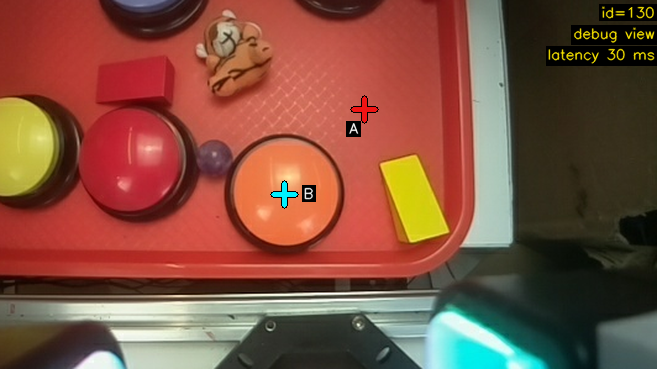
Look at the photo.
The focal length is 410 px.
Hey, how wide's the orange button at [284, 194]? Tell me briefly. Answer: Approximately 8.0 centimeters.
